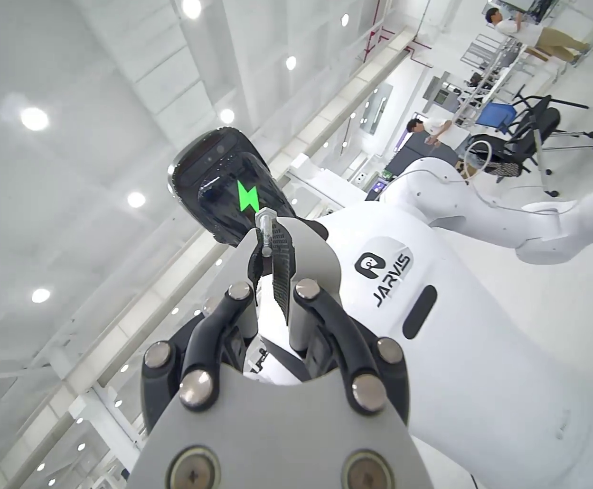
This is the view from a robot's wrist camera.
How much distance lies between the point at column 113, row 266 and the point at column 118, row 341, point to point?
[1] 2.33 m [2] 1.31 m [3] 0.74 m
2
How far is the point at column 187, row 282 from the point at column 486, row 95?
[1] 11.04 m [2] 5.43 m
2
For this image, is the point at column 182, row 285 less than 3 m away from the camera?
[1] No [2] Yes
1
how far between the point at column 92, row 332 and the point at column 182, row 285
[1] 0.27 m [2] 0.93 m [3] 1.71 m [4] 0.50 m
3
